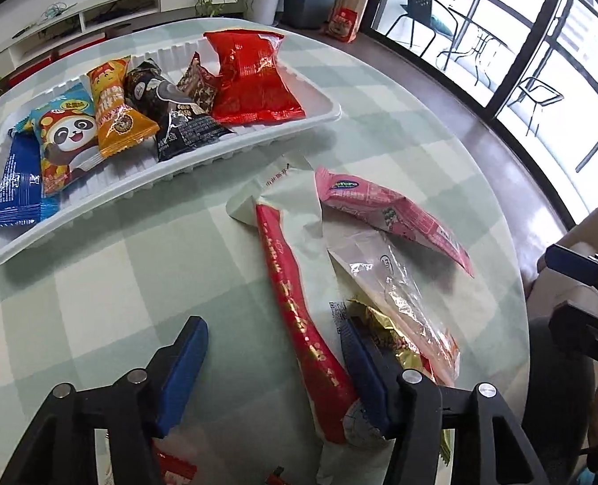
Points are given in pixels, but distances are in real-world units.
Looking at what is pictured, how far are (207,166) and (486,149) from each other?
183.5cm

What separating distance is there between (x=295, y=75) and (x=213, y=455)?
278 mm

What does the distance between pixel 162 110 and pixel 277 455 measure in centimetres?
21.8

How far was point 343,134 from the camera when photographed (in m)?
0.224

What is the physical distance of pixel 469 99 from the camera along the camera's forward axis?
1.603m

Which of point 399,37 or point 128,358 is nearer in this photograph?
point 128,358

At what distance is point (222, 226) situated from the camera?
15.5 cm

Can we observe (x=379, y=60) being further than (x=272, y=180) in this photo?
Yes

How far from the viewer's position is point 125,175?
0.518 ft

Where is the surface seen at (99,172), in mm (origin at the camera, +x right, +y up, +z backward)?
(-141, 52, -154)

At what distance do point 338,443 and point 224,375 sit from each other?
0.204 feet

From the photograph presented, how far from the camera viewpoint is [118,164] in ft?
0.525

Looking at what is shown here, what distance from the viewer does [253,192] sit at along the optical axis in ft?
0.474

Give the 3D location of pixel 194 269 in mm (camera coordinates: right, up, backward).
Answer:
(-55, -14, -139)

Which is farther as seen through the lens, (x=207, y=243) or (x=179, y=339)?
(x=207, y=243)

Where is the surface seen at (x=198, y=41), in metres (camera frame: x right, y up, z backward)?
(-0.105, 0.227, -0.231)

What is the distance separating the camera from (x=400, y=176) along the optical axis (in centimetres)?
21.3

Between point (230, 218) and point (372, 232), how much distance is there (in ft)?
0.294

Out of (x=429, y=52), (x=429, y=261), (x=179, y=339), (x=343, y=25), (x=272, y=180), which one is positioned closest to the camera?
(x=179, y=339)

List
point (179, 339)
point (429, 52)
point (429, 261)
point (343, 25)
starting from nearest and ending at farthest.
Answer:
point (179, 339)
point (429, 261)
point (343, 25)
point (429, 52)

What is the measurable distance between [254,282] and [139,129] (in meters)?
0.128

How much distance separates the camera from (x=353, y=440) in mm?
87

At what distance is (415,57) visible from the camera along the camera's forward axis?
1779 mm
